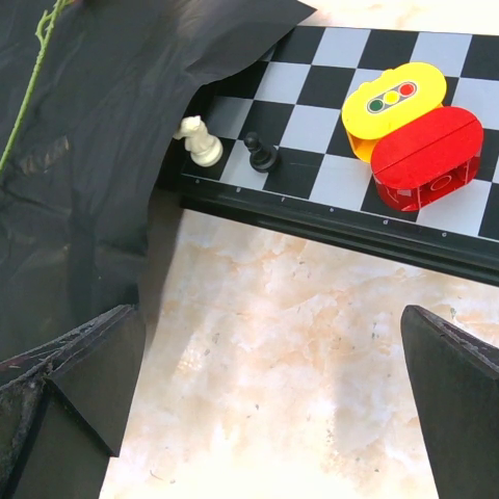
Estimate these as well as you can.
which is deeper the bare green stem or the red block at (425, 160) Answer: bare green stem
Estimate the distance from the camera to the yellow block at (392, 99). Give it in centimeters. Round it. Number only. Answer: 27
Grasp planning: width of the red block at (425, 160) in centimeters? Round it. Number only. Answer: 6
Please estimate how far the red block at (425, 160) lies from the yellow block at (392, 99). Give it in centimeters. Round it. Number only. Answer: 5
